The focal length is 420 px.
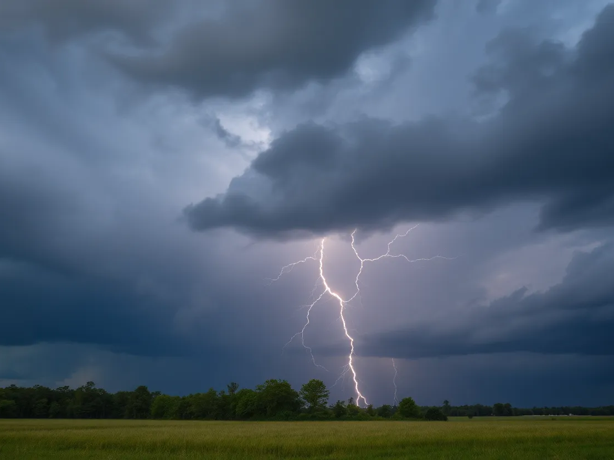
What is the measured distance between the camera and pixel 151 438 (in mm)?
25113

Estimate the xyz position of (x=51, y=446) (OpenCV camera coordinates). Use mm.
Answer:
(-15031, 12895, 24662)

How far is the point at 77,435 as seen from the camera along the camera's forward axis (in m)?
27.5

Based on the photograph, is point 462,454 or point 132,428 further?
point 132,428

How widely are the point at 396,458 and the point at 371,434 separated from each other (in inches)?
413

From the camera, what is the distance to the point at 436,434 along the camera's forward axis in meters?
27.1

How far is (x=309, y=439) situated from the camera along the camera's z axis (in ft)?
79.6

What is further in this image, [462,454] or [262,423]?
[262,423]

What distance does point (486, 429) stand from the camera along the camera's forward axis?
33.7 metres

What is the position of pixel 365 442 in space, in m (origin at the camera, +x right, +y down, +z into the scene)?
(3.22, 11.83, 23.02)

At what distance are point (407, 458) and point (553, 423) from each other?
50491 millimetres

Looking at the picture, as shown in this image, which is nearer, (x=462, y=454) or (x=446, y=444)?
(x=462, y=454)

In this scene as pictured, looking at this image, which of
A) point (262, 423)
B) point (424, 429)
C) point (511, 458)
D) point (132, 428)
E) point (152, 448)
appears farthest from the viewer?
point (262, 423)

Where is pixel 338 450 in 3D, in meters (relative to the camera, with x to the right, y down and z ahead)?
(1.60, 11.35, 21.27)

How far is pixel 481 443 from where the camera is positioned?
2418cm

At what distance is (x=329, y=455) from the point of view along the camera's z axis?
763 inches

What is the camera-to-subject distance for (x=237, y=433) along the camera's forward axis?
95.8ft

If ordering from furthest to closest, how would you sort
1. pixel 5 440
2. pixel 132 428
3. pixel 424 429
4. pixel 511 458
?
pixel 132 428
pixel 424 429
pixel 5 440
pixel 511 458

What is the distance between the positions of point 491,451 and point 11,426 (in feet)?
160

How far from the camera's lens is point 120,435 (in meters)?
27.2

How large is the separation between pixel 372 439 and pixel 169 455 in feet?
37.1

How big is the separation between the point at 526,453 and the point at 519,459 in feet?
10.6

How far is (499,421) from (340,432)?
4797 cm
